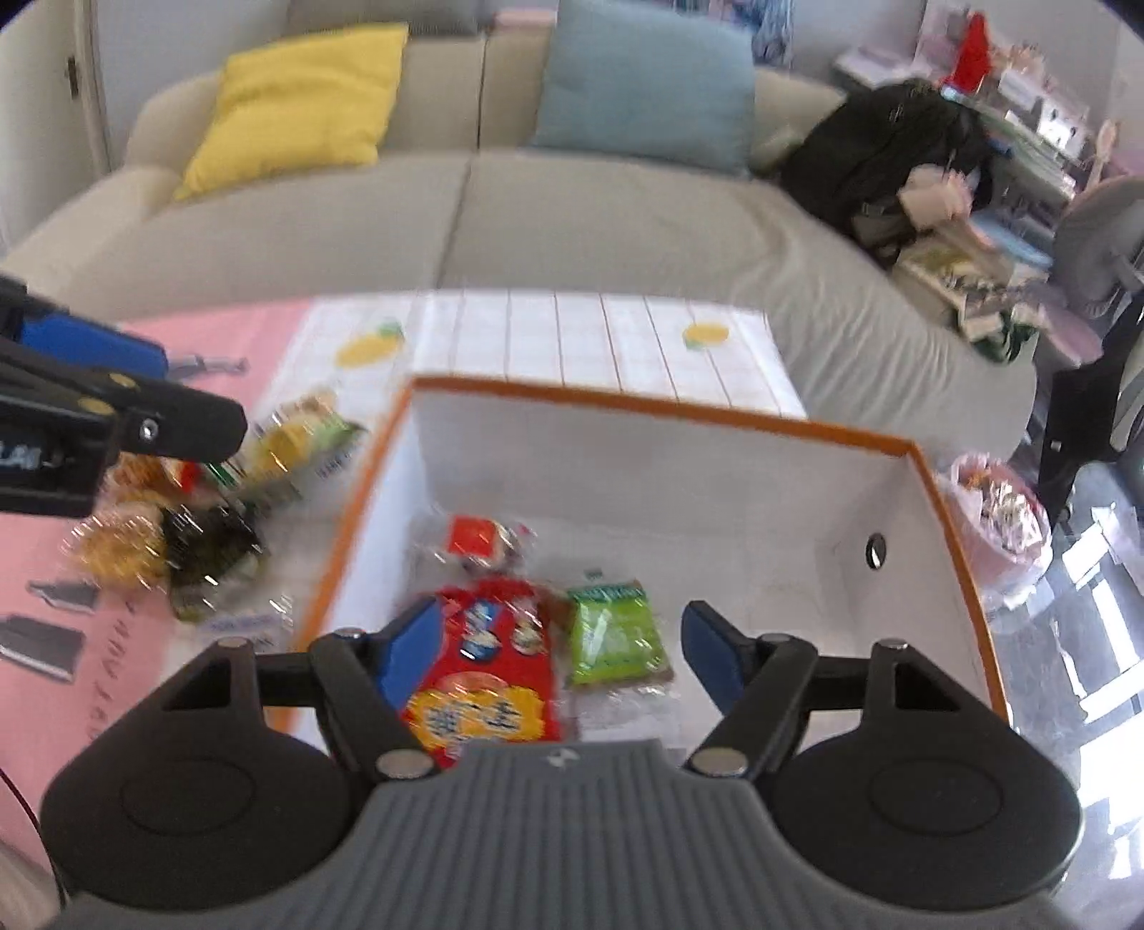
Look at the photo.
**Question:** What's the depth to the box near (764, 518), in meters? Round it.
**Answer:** 0.33 meters

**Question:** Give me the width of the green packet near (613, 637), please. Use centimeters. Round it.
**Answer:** 5 centimeters

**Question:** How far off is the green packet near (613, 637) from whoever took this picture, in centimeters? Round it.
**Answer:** 27 centimeters

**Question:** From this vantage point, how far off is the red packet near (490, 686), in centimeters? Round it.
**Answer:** 25 centimeters

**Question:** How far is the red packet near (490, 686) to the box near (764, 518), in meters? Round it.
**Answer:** 0.20 meters

